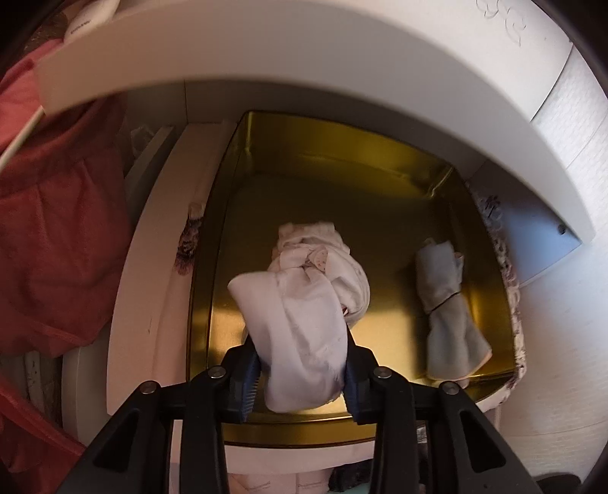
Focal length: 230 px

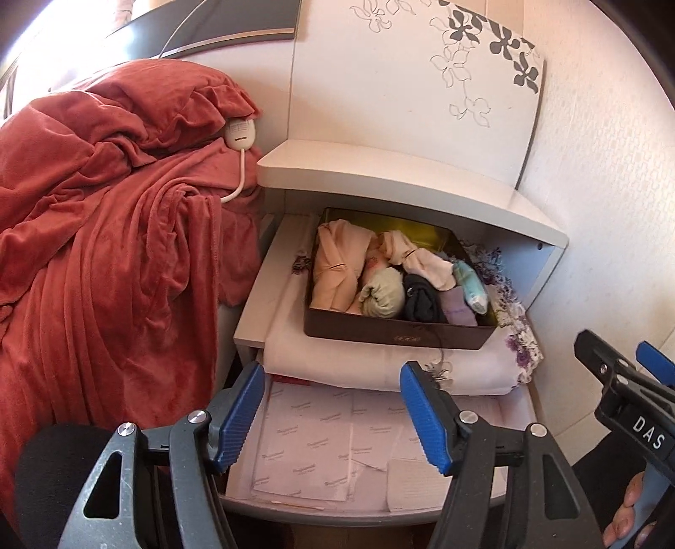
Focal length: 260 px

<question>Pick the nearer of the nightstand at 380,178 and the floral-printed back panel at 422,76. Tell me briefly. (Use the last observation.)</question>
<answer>The nightstand, I think.</answer>
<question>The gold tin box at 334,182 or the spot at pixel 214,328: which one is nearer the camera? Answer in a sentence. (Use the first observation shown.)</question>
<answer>The spot at pixel 214,328 is nearer the lens.</answer>
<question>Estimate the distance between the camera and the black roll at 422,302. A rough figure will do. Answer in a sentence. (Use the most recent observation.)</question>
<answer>Its depth is about 307 mm.</answer>
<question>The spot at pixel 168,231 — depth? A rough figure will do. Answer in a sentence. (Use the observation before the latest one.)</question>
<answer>The depth is 194 mm.</answer>
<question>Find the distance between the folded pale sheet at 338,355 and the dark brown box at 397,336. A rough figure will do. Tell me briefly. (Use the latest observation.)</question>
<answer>Somewhere around 79 mm.</answer>
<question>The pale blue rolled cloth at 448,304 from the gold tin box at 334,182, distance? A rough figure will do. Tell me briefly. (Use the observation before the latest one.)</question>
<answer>Just about 183 mm.</answer>
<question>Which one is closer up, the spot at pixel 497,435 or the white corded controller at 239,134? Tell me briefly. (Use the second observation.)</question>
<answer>Looks like the spot at pixel 497,435.</answer>
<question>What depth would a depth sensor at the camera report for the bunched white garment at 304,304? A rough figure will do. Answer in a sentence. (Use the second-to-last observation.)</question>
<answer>That's 98 mm.</answer>
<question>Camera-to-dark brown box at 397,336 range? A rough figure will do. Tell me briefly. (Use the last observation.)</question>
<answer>Around 321 mm.</answer>
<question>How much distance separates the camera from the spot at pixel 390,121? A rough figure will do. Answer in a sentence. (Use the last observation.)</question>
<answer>The depth is 434 mm.</answer>
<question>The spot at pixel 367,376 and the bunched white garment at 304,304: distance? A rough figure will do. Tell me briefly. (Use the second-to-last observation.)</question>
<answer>roughly 40 mm</answer>
